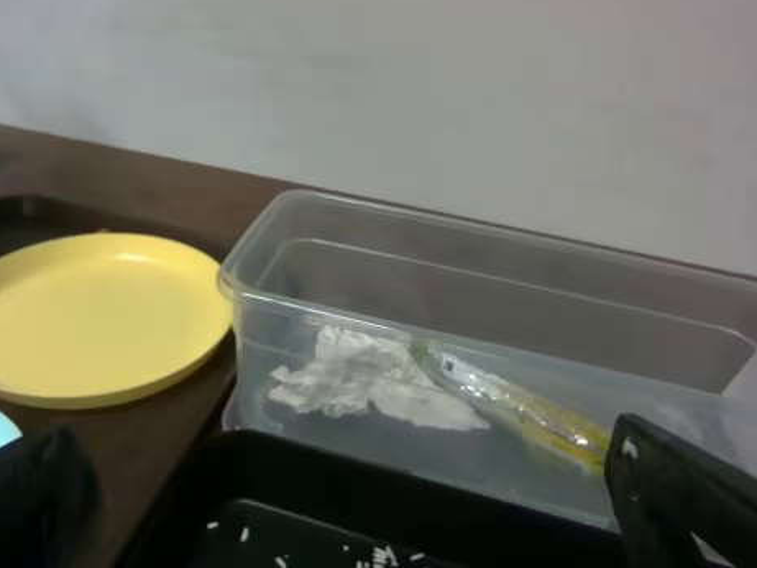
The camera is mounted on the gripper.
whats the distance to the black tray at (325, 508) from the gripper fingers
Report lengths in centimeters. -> About 18.1 centimeters
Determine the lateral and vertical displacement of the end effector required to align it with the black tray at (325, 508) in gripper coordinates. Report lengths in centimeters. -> Left: 0.4 centimeters and down: 14.0 centimeters
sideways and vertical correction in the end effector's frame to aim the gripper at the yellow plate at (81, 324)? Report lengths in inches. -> Left: 6.8 inches and down: 4.4 inches
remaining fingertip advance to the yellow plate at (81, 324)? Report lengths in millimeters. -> About 240 millimeters
